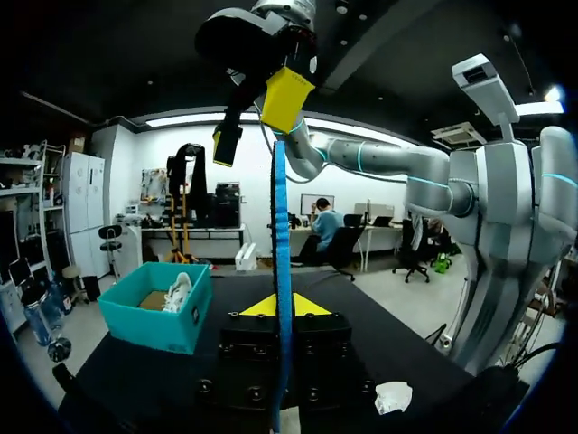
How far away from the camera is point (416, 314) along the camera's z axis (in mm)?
1549

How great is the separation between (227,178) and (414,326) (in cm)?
333.8

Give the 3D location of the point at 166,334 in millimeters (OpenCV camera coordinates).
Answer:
(-307, 287, 349)

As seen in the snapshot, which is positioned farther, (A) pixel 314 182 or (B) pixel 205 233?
(A) pixel 314 182

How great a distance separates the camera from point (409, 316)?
5.018ft

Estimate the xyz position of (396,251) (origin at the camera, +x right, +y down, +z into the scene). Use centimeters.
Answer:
(253.0, 70.0, 390.4)

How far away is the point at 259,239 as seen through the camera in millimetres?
3277

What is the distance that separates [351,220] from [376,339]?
180.9cm

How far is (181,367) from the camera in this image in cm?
31.2

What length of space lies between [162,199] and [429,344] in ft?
12.248

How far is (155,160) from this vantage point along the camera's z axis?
2798 millimetres

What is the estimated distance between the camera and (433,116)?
9.257 feet

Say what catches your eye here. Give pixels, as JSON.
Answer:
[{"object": "insole", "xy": [281, 271]}]

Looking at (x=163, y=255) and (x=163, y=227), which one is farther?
(x=163, y=255)

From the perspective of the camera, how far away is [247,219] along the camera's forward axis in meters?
3.200

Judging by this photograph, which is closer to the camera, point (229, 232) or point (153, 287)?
point (153, 287)

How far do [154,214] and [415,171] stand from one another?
3661 mm

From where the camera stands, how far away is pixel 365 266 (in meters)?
3.042
